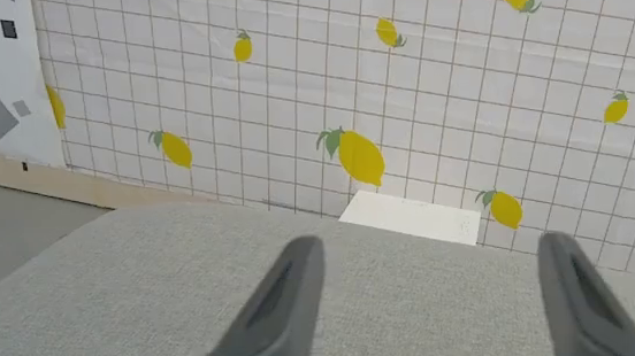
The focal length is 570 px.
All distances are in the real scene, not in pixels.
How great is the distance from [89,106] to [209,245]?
77.5 centimetres

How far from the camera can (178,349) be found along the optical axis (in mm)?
317

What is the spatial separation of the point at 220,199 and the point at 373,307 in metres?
0.766

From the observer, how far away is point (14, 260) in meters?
1.056

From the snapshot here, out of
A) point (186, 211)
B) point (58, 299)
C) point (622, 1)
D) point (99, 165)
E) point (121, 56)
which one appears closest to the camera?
point (58, 299)

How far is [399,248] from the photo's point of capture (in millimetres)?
426

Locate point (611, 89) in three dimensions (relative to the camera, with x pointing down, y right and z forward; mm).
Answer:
(-136, 436, 787)

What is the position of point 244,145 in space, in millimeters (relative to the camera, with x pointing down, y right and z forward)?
(-58, -126, 1031)

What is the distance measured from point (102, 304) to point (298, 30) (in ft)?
2.091

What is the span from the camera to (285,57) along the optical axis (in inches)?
36.82

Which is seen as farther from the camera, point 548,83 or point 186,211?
point 548,83

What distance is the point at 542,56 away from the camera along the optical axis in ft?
2.634

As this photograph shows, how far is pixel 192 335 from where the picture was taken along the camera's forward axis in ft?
1.075

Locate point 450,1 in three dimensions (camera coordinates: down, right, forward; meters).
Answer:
(-0.260, 0.194, 0.816)

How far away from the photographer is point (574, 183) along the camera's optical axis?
85.9cm

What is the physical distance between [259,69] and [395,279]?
0.649m

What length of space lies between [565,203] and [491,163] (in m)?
0.141

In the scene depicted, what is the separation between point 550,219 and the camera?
2.936ft

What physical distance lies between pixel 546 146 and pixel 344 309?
0.630 meters

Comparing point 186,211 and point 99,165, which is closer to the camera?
point 186,211

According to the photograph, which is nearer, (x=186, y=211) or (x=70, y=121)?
(x=186, y=211)

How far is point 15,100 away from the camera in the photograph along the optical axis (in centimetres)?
114.7

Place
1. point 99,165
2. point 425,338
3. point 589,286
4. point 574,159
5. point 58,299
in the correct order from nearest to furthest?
point 589,286
point 425,338
point 58,299
point 574,159
point 99,165
